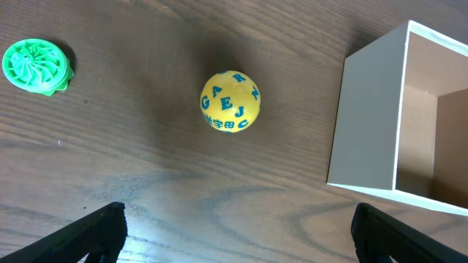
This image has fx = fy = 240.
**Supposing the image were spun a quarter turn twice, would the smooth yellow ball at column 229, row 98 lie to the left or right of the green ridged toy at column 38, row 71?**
left

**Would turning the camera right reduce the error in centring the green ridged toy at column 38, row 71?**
no

